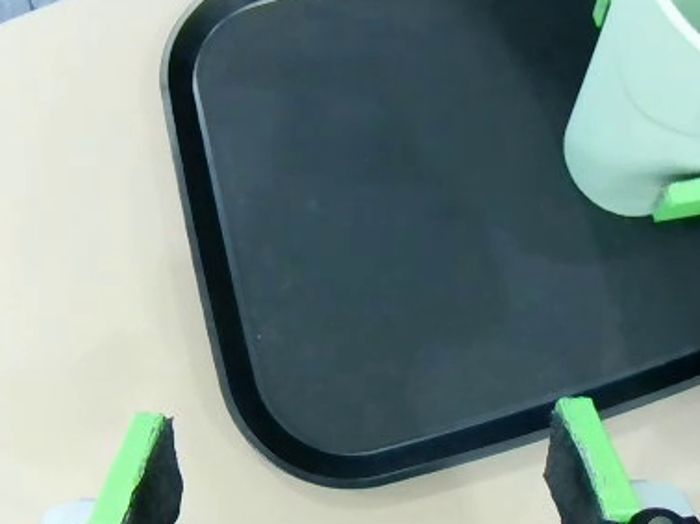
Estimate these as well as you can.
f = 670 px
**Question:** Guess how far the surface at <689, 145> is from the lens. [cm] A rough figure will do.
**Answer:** 21 cm.

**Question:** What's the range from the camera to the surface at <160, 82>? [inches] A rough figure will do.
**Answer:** 13 in.

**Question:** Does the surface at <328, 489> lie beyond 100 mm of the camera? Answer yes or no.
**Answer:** Yes.

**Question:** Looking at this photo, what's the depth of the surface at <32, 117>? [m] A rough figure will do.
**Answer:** 0.34 m.

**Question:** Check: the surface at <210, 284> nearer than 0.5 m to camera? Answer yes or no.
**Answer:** Yes.

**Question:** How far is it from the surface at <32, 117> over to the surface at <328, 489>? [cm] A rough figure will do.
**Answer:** 25 cm.

